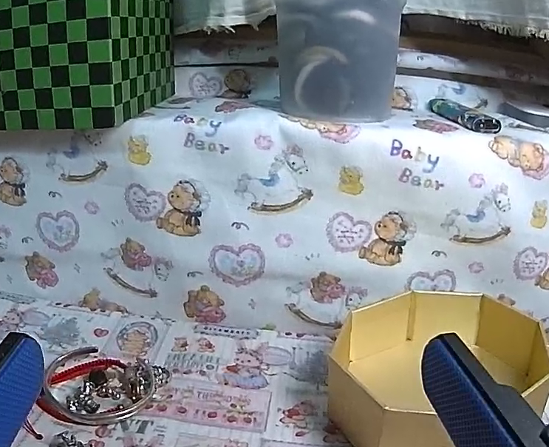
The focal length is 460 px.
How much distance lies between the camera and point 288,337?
302 mm

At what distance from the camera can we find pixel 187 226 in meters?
0.29

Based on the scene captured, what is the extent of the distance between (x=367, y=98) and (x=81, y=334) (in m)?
0.25

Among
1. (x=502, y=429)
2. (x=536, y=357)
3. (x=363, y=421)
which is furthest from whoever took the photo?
(x=536, y=357)

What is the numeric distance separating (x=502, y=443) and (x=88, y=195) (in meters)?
0.28

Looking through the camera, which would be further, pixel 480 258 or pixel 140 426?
pixel 480 258

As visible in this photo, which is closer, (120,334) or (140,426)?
(140,426)

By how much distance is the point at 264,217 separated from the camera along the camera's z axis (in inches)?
11.23

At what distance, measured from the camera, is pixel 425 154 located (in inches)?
10.05

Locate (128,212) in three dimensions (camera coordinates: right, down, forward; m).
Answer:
(-0.097, -0.007, 0.290)

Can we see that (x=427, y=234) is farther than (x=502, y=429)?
Yes

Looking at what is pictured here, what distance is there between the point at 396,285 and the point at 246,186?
0.12 m

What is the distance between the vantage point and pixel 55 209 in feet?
0.96

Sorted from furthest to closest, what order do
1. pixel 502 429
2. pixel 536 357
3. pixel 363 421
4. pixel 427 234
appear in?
pixel 427 234 > pixel 536 357 > pixel 363 421 > pixel 502 429

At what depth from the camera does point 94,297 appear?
1.055 ft

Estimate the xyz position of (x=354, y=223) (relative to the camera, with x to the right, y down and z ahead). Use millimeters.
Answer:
(50, 0, 283)

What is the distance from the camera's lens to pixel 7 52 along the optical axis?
0.23 metres

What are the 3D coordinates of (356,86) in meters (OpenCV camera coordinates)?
(0.051, -0.083, 0.268)

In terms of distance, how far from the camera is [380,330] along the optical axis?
280 mm

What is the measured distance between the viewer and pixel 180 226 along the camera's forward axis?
289mm

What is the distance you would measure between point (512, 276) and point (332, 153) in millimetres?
152

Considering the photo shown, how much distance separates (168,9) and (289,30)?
11.8 centimetres

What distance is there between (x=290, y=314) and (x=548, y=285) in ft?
0.62
